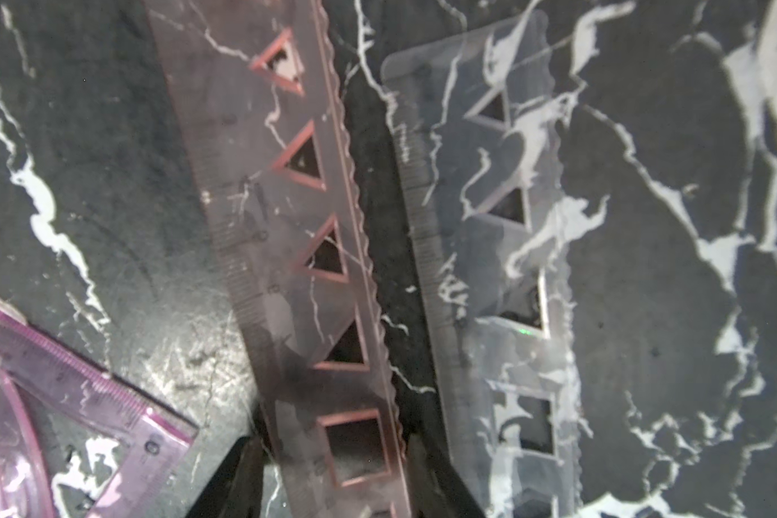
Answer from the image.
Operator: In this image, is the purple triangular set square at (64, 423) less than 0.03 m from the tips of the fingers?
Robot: No.
